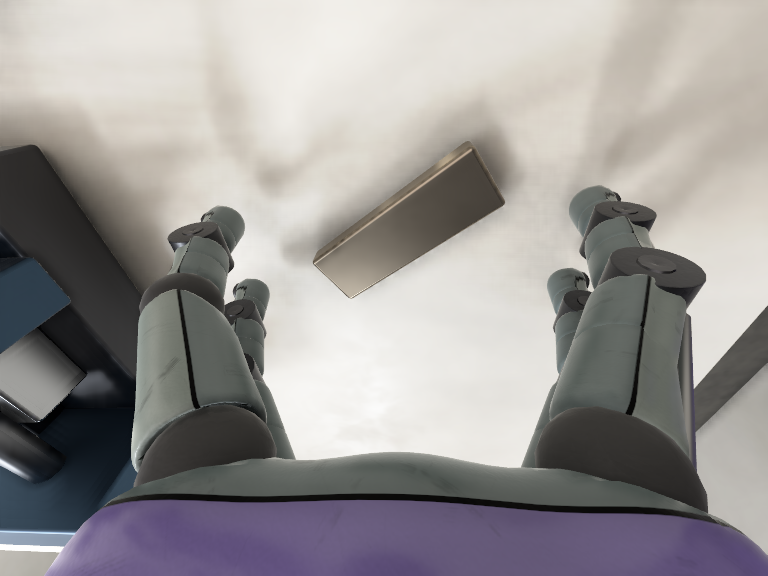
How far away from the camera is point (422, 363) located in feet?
0.691

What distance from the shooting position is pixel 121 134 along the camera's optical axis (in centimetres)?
13.0

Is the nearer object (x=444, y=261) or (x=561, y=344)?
(x=561, y=344)

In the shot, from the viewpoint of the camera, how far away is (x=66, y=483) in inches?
6.27

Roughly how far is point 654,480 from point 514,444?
0.276 m

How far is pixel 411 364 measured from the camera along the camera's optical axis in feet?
0.694

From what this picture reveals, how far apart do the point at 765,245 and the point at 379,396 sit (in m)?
0.233

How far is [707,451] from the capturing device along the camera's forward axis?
1.502m

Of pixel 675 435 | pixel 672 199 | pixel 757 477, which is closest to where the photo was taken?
pixel 675 435

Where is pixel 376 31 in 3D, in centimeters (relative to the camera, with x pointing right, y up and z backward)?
(-0.3, 9.0, -10.6)

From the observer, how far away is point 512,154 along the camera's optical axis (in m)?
0.128

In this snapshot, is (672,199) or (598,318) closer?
(598,318)

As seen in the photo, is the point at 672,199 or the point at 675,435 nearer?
the point at 675,435

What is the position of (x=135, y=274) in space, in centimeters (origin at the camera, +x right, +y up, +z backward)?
(-14.3, 0.8, -17.5)

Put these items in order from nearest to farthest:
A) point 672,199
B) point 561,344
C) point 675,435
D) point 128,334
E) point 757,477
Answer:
point 675,435
point 561,344
point 672,199
point 128,334
point 757,477

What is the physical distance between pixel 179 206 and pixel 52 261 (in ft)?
0.191

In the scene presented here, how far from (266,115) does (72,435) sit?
0.218 m

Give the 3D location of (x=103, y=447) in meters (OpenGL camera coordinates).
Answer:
(-0.161, -0.091, -0.174)

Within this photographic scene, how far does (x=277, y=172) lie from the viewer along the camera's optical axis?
137 millimetres

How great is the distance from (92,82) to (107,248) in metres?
0.081

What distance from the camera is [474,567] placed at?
0.99 inches

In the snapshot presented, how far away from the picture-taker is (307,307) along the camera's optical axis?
0.605 feet

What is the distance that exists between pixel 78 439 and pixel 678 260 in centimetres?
28.7
